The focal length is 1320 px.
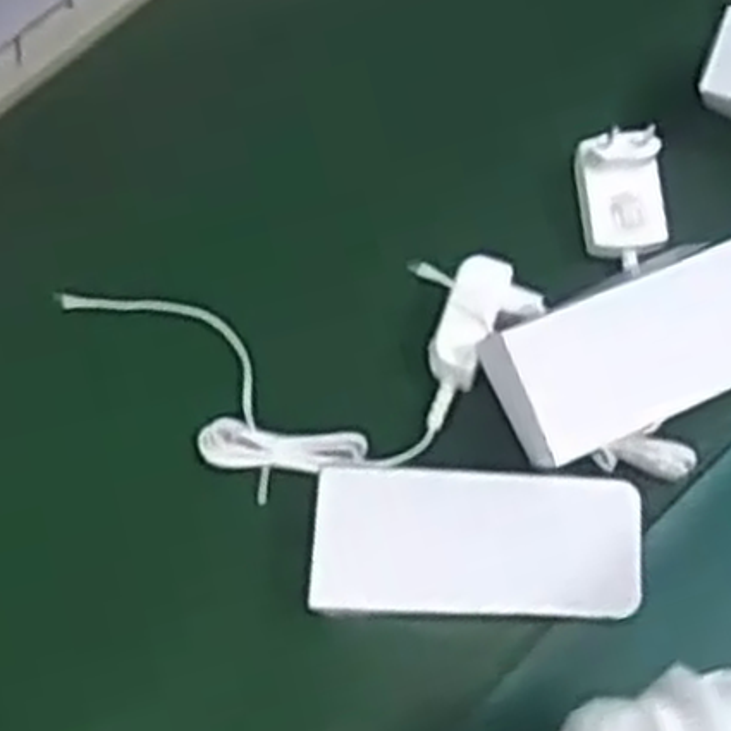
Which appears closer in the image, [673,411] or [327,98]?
[673,411]

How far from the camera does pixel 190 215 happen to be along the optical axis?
843 mm

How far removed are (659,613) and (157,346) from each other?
1.187ft

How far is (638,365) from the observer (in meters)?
0.621

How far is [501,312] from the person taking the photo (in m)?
0.629

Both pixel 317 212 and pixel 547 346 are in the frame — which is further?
pixel 317 212

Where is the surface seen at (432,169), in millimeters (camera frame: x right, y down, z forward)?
(43, -124, 829)

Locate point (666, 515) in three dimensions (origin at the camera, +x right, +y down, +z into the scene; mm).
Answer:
(143, 71, 618)

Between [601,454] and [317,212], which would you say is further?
[317,212]

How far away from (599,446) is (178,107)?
378 mm

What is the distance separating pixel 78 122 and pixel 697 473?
0.446 meters

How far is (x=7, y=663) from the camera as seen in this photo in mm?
762

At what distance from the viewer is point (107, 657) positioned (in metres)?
0.784

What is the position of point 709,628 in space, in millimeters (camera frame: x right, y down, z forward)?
(161, 123, 611)

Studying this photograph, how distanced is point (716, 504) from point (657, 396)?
0.058m

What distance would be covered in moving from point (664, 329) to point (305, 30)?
1.136ft

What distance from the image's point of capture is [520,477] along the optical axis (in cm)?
59.7

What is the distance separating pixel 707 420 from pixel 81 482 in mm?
380

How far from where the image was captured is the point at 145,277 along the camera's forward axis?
0.830m

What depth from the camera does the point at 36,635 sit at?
2.537 ft

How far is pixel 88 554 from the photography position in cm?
79.8
